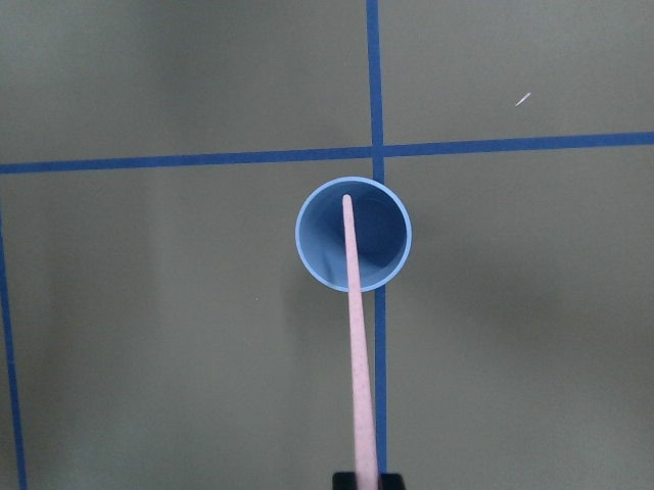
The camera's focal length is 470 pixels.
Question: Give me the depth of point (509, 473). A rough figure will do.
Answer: 42 cm.

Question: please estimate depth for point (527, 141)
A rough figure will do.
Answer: 39 cm.

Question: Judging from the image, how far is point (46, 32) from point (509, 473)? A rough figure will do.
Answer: 61 cm.

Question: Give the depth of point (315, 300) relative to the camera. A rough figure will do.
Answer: 44 cm.

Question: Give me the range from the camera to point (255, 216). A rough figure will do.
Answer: 44 cm.

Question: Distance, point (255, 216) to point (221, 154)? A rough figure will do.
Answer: 7 cm.

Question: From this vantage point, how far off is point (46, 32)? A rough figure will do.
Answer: 46 cm.

